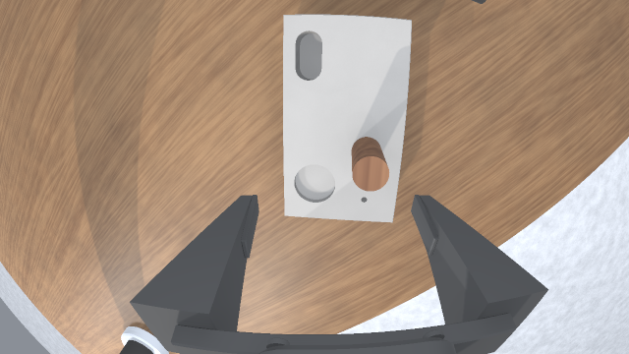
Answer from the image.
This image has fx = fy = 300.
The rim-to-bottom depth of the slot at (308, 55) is 0.7 inches.
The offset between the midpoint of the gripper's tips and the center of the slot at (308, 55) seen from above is 2.4 inches.
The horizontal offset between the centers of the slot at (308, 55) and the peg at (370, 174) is 3.0 inches.
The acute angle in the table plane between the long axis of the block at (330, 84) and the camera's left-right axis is 89 deg.
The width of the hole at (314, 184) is 1.2 inches.
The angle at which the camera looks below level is 67 deg.
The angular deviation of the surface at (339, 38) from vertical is 90 deg.
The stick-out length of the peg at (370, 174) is 1.7 inches.
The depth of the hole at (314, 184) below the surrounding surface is 0.2 inches.
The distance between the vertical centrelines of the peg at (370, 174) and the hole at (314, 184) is 1.7 inches.
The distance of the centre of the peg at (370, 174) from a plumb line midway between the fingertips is 0.7 inches.
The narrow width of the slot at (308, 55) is 0.7 inches.
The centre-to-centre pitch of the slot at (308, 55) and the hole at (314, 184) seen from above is 3.6 inches.
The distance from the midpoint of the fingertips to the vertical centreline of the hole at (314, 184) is 1.5 inches.
